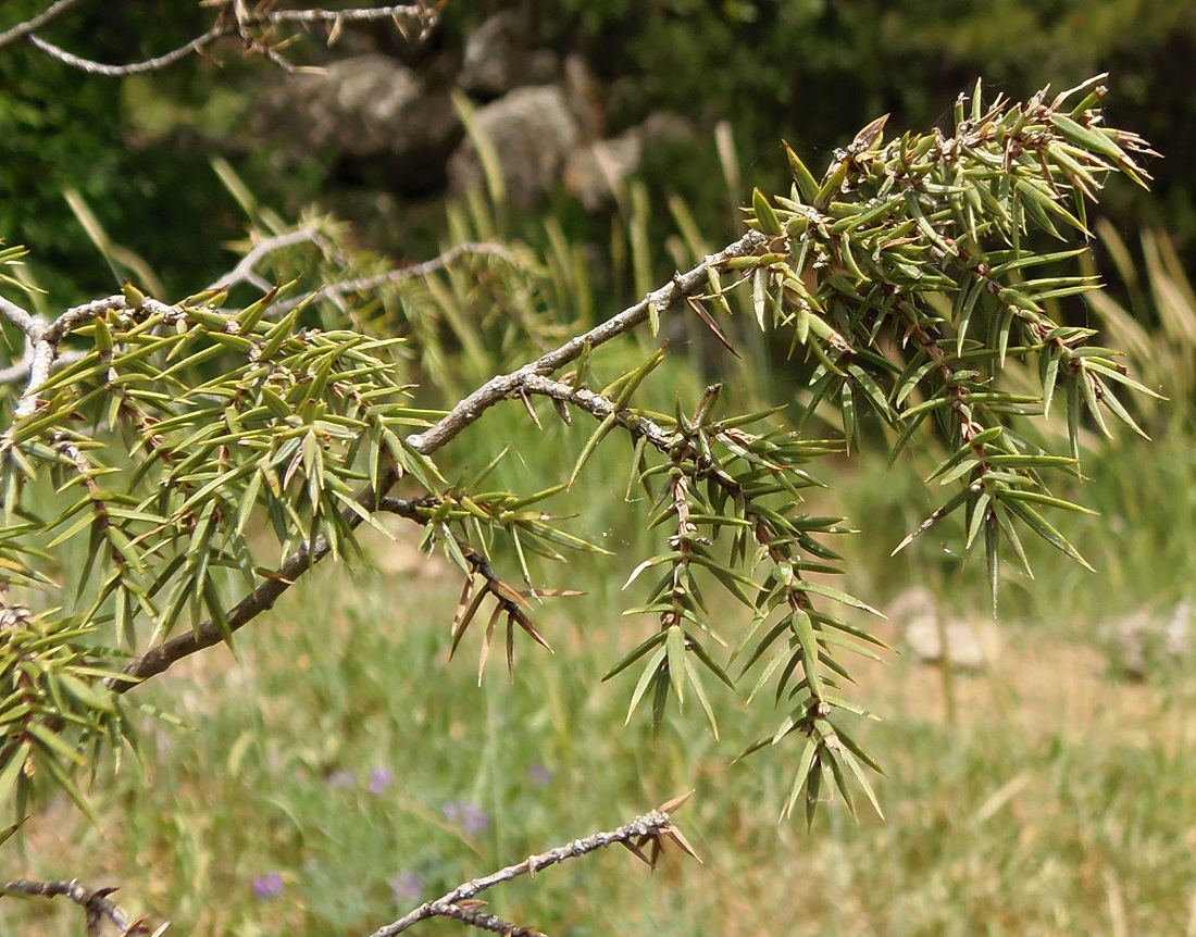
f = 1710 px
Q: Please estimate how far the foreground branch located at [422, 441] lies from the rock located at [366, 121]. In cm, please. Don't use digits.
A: Three hundred forty-four centimetres
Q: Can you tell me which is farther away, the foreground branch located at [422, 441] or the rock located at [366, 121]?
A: The rock
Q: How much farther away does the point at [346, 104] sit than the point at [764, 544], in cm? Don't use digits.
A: Three hundred thirty-five centimetres
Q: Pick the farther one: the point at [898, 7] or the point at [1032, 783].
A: The point at [898, 7]
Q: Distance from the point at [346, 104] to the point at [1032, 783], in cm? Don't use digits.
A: Two hundred ninety-three centimetres
